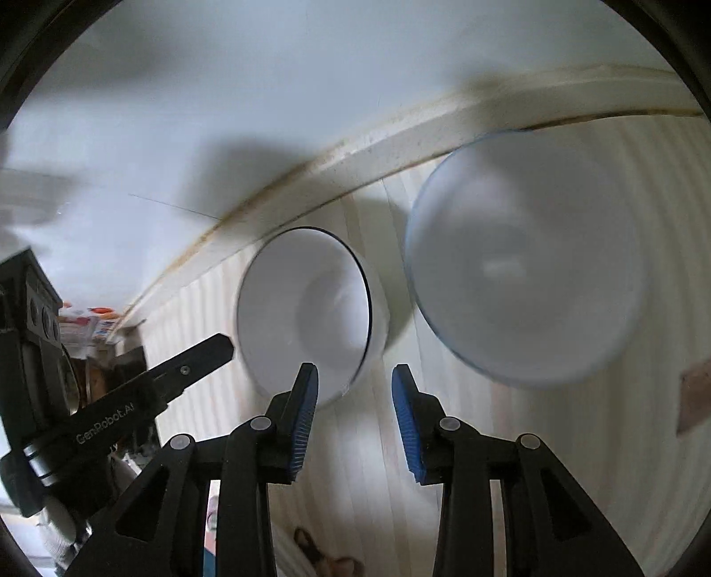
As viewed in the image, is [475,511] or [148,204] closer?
[475,511]

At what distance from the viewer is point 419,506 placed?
0.169 m

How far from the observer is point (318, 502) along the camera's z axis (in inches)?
8.49

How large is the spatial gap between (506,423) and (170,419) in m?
0.520

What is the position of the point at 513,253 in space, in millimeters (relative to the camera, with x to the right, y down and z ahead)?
(97, -30, 148)

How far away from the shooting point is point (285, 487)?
23.7 centimetres

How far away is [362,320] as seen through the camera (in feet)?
0.627

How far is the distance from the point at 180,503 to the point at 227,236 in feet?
0.874

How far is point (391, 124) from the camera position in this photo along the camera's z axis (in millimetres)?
163

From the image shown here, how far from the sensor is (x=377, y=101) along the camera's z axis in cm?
14.7

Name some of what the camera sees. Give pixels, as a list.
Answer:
- pale striped wooden table (622, 444)

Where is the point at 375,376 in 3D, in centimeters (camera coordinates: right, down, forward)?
(1.5, 5.5, 19.8)

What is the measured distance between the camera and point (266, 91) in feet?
0.399

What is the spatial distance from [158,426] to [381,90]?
26.25 inches

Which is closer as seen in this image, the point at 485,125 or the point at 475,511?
the point at 475,511

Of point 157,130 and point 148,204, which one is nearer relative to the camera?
point 157,130

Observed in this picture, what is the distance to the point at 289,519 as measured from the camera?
23.3 cm

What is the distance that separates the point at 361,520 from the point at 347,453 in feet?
0.244
